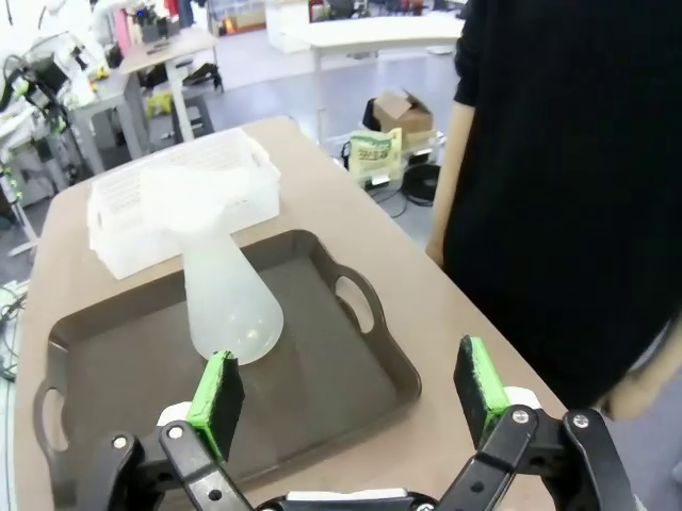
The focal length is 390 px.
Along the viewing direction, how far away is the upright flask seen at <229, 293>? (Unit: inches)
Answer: about 13.7 inches
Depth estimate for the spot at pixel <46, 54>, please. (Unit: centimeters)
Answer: about 43.4 centimeters
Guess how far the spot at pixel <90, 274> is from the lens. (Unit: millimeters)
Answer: about 514 millimeters
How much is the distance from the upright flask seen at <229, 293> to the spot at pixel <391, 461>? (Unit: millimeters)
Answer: about 215 millimeters
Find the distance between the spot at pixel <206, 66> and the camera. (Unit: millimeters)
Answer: about 3447 millimeters
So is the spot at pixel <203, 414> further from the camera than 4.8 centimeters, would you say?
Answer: yes
